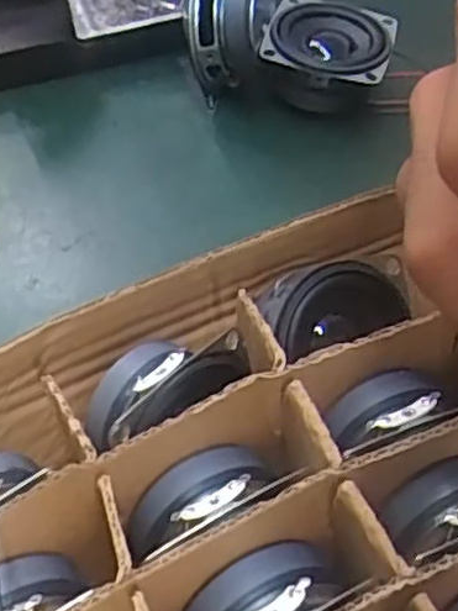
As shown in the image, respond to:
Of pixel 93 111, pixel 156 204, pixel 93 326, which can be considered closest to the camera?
pixel 93 326

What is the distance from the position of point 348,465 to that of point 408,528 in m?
0.02

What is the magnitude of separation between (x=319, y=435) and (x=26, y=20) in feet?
0.92

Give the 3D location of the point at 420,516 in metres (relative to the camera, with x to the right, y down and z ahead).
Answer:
(0.048, 0.053, 0.202)

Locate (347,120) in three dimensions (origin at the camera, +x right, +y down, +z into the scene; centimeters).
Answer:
(5.0, -7.9, 33.9)

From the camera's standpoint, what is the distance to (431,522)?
0.654 ft

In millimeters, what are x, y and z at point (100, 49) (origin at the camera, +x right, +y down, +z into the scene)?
(-57, -114, 354)

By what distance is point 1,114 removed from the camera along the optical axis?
0.35m

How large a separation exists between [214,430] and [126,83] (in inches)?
8.01

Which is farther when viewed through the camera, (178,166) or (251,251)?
(178,166)

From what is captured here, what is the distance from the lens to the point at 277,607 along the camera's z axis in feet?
0.60

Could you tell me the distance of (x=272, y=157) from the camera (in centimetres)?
33.7

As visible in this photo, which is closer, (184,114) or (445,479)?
(445,479)

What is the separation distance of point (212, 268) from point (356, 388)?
2.25 inches

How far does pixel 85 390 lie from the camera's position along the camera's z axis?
0.25 meters

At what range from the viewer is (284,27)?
1.104ft

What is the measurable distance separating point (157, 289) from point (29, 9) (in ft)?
0.71

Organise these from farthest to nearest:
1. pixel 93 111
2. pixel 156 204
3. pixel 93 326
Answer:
pixel 93 111 → pixel 156 204 → pixel 93 326

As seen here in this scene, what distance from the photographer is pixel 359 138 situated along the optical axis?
1.103 feet

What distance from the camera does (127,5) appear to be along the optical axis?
0.38 meters

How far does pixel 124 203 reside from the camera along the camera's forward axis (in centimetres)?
31.8

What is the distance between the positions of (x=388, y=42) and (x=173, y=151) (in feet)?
0.33
